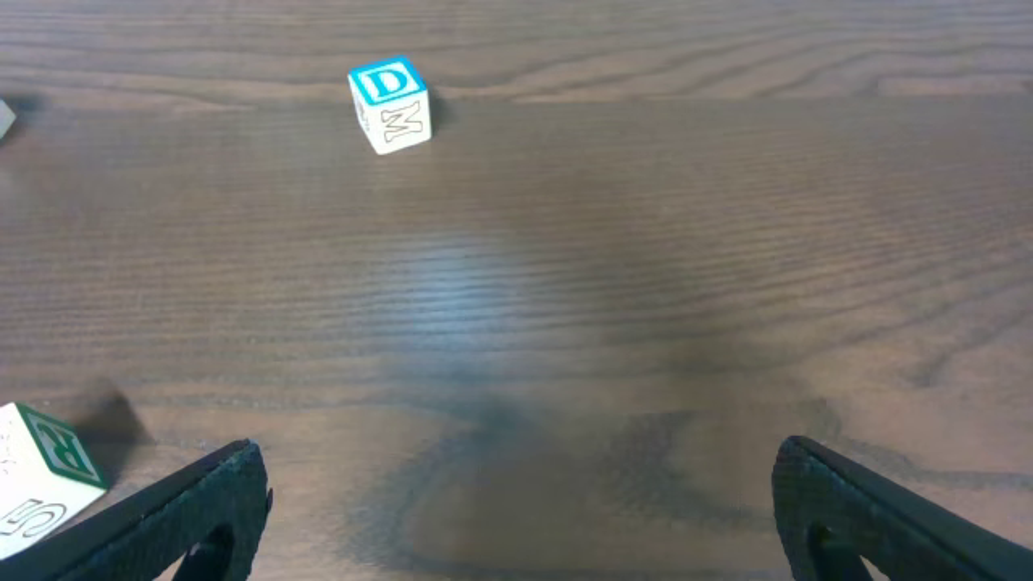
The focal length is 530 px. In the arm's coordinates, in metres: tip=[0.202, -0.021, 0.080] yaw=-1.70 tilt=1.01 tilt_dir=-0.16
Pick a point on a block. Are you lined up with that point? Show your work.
Block: at (389, 89)
Where the gripper would land if lowered straight down: (497, 549)
Gap right in the image ≈ -0.057 m
Gap up in the image ≈ 0.187 m
Image right, in the arm's axes = (cos(yaw), sin(yaw)) = (cos(-1.70), sin(-1.70)) = (-0.129, -0.992)
Image up, in the arm's axes = (-sin(yaw), cos(yaw)) = (0.992, -0.129)
Move = gap right × image right + gap up × image up = -0.057 × (-0.129, -0.992) + 0.187 × (0.992, -0.129) = (0.193, 0.032) m
Goal = tip + move = (0.202, -0.021) + (0.193, 0.032) = (0.395, 0.011) m
Length of the move = √(0.193² + 0.032²) = 0.196 m
Lined up (within 0.02 m)? 0.196 ≥ 0.02, so no
